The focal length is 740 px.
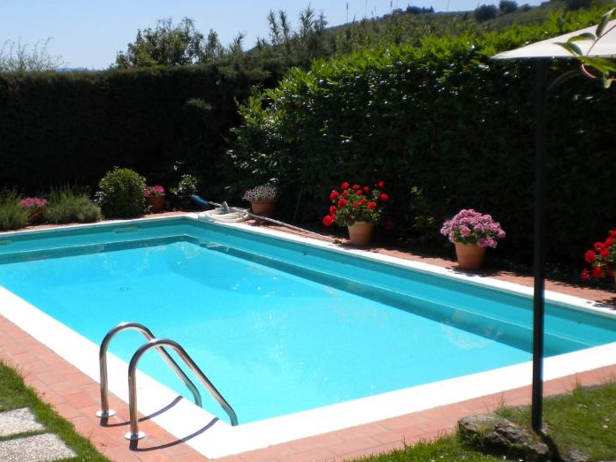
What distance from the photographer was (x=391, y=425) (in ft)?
16.1

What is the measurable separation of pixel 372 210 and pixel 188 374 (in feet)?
18.7

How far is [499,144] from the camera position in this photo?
1028cm

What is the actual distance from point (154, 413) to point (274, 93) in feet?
37.0

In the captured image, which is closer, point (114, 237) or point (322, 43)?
point (114, 237)

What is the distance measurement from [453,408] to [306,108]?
9539mm

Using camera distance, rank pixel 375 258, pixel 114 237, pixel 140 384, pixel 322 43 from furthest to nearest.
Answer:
1. pixel 322 43
2. pixel 114 237
3. pixel 375 258
4. pixel 140 384

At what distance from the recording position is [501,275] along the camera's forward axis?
385 inches

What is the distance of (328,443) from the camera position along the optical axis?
181 inches

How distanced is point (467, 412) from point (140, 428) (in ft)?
7.40

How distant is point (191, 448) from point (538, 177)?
260 cm

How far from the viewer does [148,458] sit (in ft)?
14.1

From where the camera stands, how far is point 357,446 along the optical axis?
4.55 m

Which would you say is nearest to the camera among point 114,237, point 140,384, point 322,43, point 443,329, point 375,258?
point 140,384

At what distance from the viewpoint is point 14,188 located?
52.3 feet

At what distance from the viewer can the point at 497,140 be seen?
33.9 ft

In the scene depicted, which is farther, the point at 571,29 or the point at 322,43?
the point at 322,43

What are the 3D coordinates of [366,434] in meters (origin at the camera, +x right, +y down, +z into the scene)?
(0.37, 1.31, 4.76)

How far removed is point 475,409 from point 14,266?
9703 millimetres

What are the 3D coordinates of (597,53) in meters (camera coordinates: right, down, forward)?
(1.55, -0.95, 4.13)

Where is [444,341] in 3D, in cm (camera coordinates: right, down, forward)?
(149, 122, 822)

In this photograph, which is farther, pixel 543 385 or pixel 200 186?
pixel 200 186

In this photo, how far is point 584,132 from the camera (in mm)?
9108
